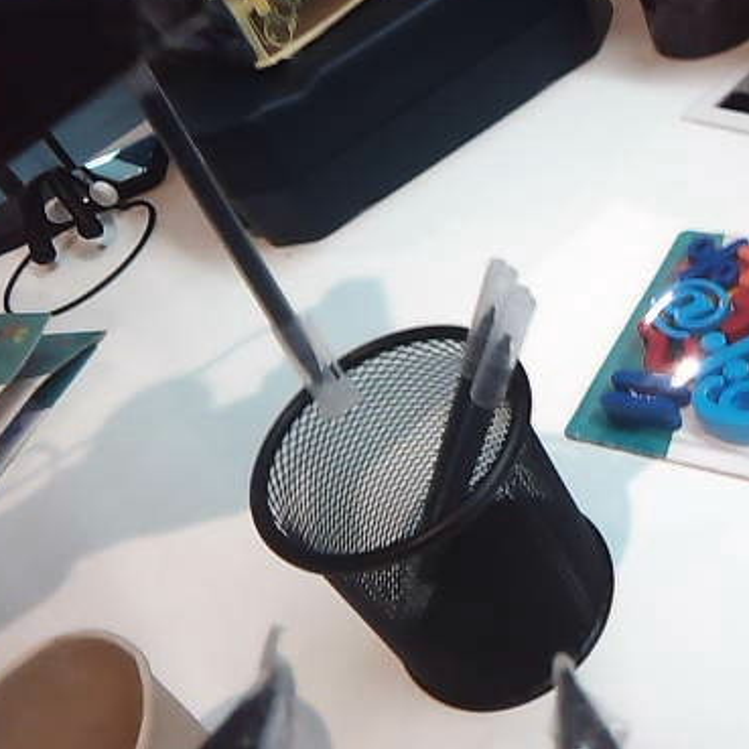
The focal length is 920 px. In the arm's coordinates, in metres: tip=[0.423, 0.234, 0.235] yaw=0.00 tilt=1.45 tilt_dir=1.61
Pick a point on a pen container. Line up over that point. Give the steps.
Pen container: pixel (435, 538)
Spot straight below the gripper: below the image
Error right in the image ≈ -0.046 m
Error up in the image ≈ 0.102 m
Image right, in the arm's axes = (cos(yaw), sin(yaw)) = (cos(0.00), sin(0.00)) = (1.000, 0.000)
Image up, in the arm's axes = (-sin(yaw), cos(yaw)) = (0.000, 1.000)
Move = error right × image right + error up × image up = -0.046 × (1.000, 0.000) + 0.102 × (0.000, 1.000) = (-0.046, 0.102) m
Goal = tip + move = (0.423, 0.234) + (-0.046, 0.102) = (0.377, 0.336) m
Length of the move = √((-0.046)² + 0.102²) = 0.112 m
Lined up before moving (within 0.02 m)? 0.112 ≥ 0.02, so no
